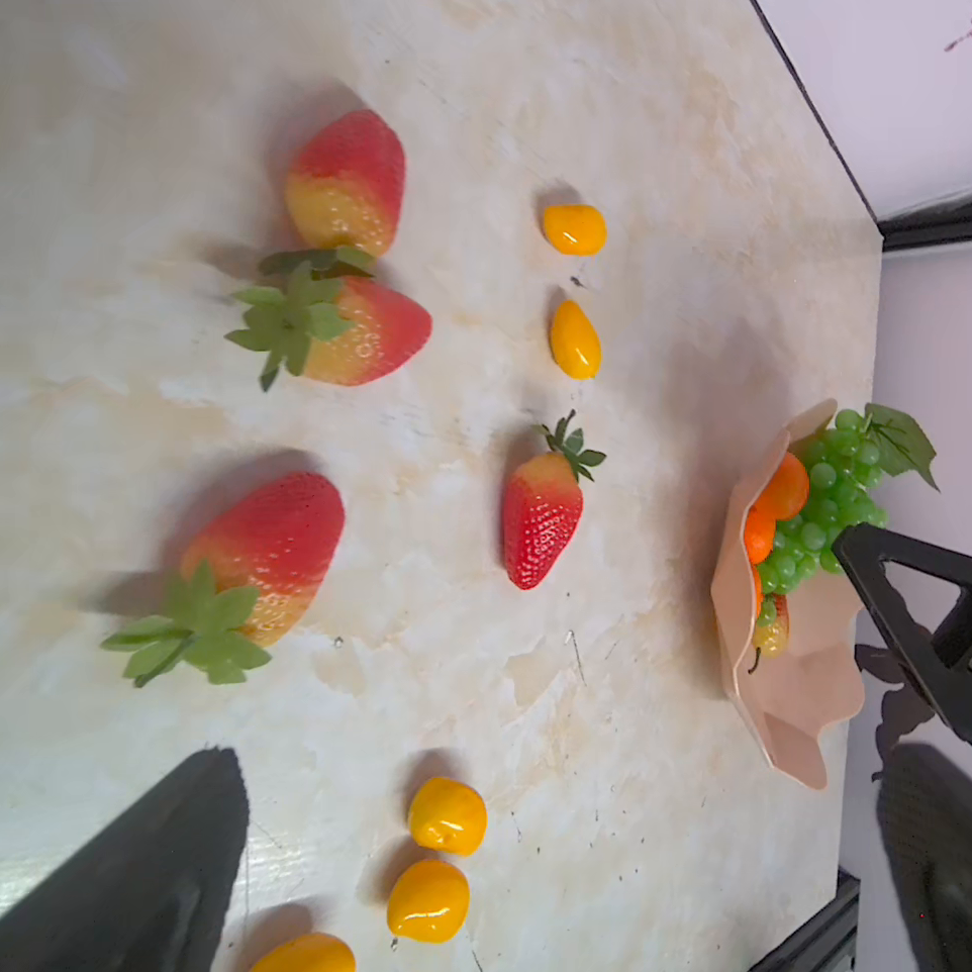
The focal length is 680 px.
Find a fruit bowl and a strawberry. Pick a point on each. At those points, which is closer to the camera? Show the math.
Fruit bowl: at (799, 691), depth ≈ 52.8 cm
Strawberry: at (543, 489), depth ≈ 30.6 cm
Compare the depths: 30.6 < 52.8
Closer to the camera: strawberry
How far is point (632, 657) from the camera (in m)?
0.408
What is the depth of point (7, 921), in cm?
6.6
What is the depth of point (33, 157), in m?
0.182
